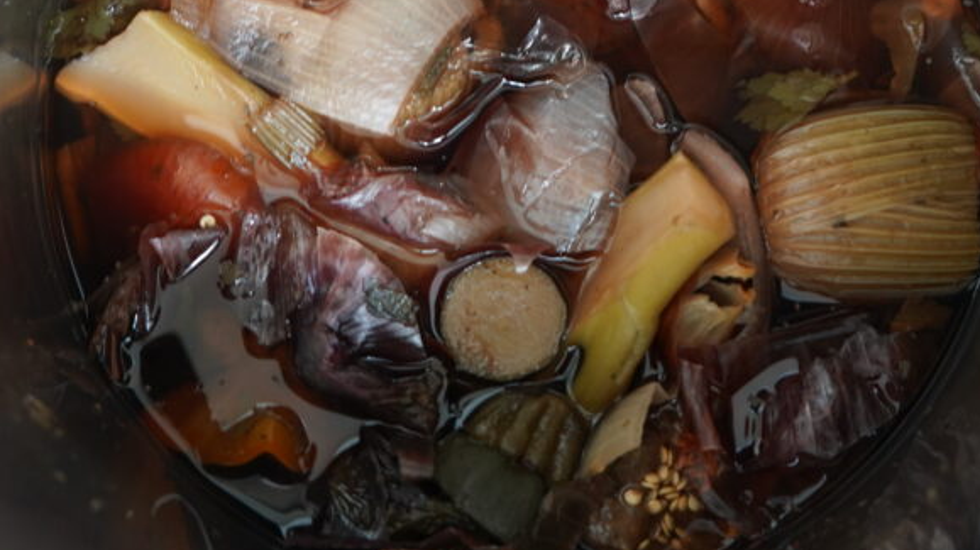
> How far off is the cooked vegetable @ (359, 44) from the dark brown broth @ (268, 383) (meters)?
roughly 0.087 meters
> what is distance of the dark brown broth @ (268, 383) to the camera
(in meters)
roughly 0.403 meters
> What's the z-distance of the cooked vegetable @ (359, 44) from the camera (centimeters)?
roughly 40.5 centimeters
